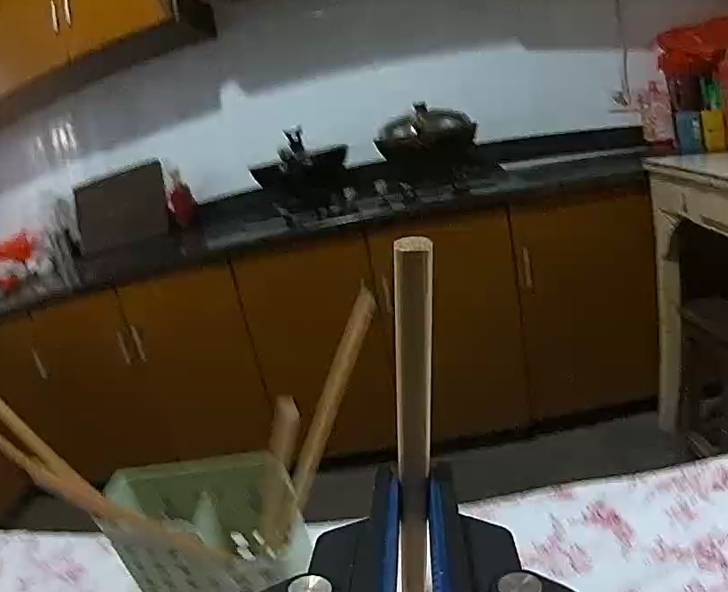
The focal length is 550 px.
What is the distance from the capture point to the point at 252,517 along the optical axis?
1.195 feet

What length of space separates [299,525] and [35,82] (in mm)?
1935

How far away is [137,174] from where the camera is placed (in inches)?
77.87

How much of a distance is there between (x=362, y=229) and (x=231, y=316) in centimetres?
44.9

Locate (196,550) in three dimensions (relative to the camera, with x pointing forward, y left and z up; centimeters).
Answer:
(29.7, 10.5, -15.2)

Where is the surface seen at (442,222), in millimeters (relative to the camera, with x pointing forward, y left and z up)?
(1422, -204, 195)

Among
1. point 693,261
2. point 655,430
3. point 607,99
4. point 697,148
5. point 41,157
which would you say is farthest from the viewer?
point 41,157

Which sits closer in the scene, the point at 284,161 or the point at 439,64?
the point at 284,161

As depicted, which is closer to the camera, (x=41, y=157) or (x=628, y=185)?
(x=628, y=185)

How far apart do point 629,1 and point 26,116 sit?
2.49 m

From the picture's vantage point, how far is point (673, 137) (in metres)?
1.70

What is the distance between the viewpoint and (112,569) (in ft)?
1.52

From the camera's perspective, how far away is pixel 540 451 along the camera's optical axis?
59.59 inches

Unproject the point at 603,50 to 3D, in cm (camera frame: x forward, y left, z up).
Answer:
(175.3, -85.9, 93.6)

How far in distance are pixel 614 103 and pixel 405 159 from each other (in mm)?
874

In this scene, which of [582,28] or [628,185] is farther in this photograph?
[582,28]

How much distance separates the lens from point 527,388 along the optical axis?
5.076ft

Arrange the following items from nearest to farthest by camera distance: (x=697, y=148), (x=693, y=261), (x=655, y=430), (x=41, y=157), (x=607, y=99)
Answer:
(x=693, y=261), (x=655, y=430), (x=697, y=148), (x=607, y=99), (x=41, y=157)

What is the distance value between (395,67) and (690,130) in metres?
1.07

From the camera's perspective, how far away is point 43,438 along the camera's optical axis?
68.09 inches

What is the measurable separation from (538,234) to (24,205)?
2111 mm

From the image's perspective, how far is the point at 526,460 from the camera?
1487 millimetres

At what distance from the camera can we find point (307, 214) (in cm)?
157.4
